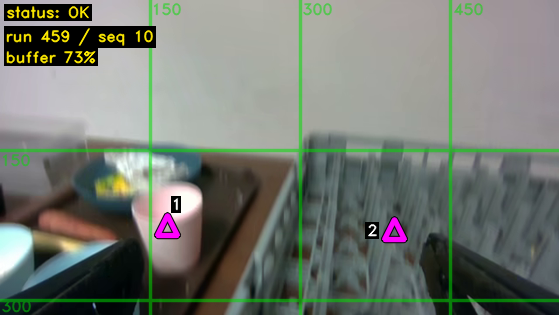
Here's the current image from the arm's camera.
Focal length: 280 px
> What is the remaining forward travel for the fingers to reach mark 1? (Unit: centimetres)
16.3 cm
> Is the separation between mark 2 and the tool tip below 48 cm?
Yep
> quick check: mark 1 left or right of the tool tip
Left
